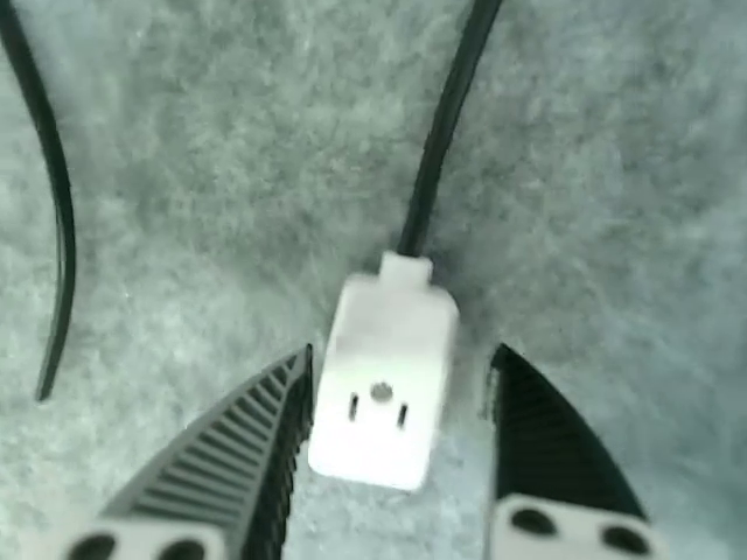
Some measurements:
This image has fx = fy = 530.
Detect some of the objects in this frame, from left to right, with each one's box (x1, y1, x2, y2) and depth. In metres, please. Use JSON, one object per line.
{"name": "black cable", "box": [0, 0, 76, 401], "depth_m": 0.127}
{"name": "white power outlet", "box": [308, 253, 459, 490], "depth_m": 0.127}
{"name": "black cable", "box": [397, 0, 502, 257], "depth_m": 0.111}

